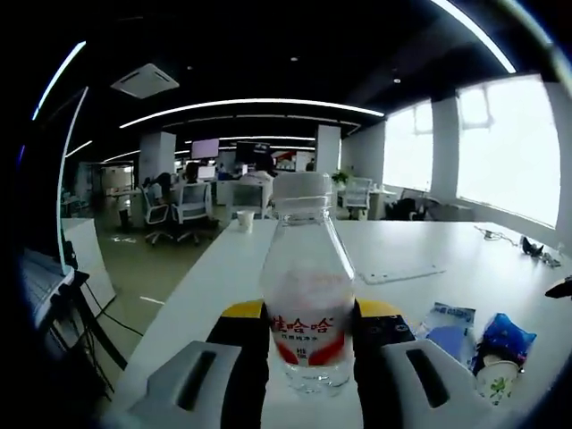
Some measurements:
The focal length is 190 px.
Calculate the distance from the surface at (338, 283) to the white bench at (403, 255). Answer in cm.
60

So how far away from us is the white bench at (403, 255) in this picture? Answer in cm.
58

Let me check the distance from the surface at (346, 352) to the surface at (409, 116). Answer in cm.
441

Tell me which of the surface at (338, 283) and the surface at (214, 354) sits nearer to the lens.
surface at (214, 354)

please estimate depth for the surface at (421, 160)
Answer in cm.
297

